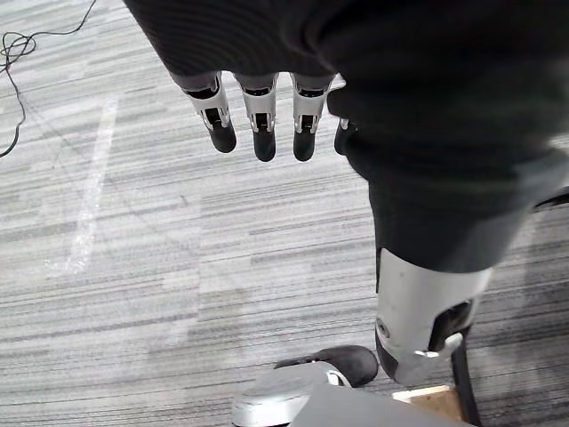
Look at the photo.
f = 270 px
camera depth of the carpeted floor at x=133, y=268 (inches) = 24
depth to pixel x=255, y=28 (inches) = 3
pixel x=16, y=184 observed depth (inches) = 31
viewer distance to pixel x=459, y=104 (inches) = 2
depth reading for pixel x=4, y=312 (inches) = 24
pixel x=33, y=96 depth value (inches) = 38
